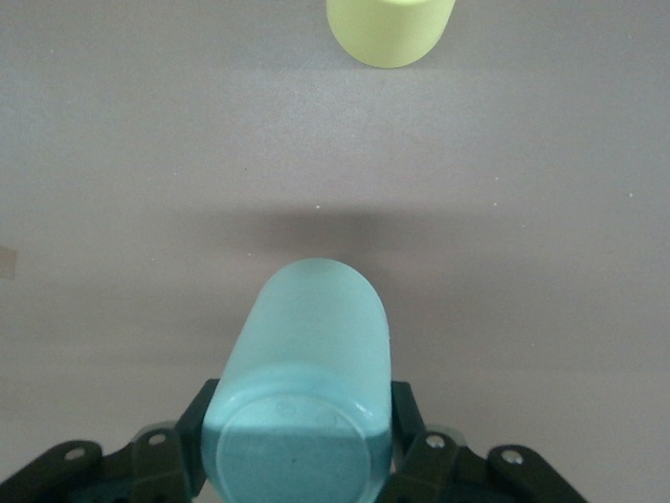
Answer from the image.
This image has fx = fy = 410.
Prompt: Could you work out the distance between the yellow cup at x=389, y=25 and the spot at x=40, y=423?
Response: around 15 inches

Prompt: Could you work out the distance between the pale green cup at x=315, y=335 and the spot at x=48, y=284?
Response: around 10 inches

Prompt: Could you work out the distance between the spot at x=545, y=108 and the spot at x=201, y=267?
Response: around 10 inches

Prompt: Could you work out the distance between the spot at x=418, y=94 and the spot at x=109, y=410?
Response: around 13 inches

Prompt: does the yellow cup at x=389, y=25 sit closer to the lens than the spot at x=40, y=423 does
Write 1 for yes and 0 for no.
Response: 1

Prompt: Compare the depth of the pale green cup at x=315, y=335 and the spot at x=201, y=267; which is closer to the camera?
Response: the pale green cup at x=315, y=335

Prompt: Order the spot at x=418, y=94 and the spot at x=109, y=410 by distance to the camera: which is closest?
Response: the spot at x=418, y=94

